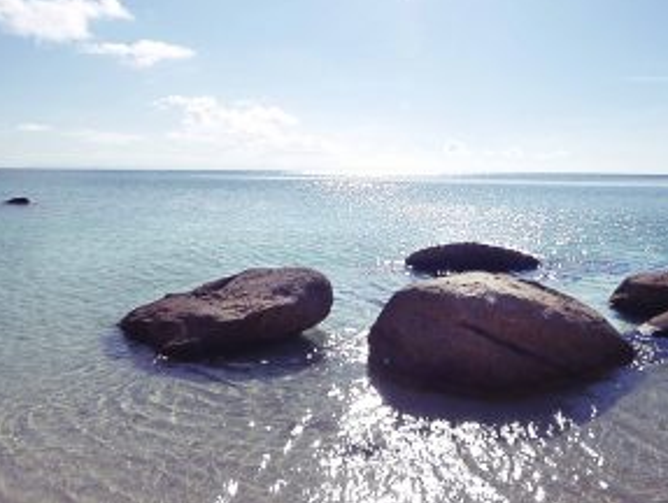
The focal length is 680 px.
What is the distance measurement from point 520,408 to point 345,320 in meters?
6.46

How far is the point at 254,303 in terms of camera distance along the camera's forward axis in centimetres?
1352

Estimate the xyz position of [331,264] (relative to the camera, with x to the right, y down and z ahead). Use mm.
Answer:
(66, 474, 25008)

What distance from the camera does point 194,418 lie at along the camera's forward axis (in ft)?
32.0

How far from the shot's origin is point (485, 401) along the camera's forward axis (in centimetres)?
1016

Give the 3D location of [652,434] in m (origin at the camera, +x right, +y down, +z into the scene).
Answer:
(4.24, 2.42, 8.63)

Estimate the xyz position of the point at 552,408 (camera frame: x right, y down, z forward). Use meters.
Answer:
(3.24, 2.30, 9.70)

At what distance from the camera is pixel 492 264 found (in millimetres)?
23635

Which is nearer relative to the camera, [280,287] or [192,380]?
[192,380]

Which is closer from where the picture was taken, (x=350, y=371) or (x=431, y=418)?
(x=431, y=418)

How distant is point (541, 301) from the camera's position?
1142cm

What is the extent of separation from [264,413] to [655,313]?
404 inches

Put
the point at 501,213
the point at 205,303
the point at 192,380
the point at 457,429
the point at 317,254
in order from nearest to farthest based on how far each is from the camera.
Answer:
1. the point at 457,429
2. the point at 192,380
3. the point at 205,303
4. the point at 317,254
5. the point at 501,213

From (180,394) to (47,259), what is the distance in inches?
664

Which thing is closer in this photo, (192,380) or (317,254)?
(192,380)

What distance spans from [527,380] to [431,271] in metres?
12.7

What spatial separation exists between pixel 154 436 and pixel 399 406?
337 centimetres

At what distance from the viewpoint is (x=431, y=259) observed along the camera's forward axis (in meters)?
23.5

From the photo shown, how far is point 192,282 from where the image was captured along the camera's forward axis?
20860 mm

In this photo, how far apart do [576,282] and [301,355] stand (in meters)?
11.7

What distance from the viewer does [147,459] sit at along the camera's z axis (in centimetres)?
842

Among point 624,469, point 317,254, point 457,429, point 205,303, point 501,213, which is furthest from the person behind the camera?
point 501,213

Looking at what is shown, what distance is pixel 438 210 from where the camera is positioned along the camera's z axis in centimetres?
6622
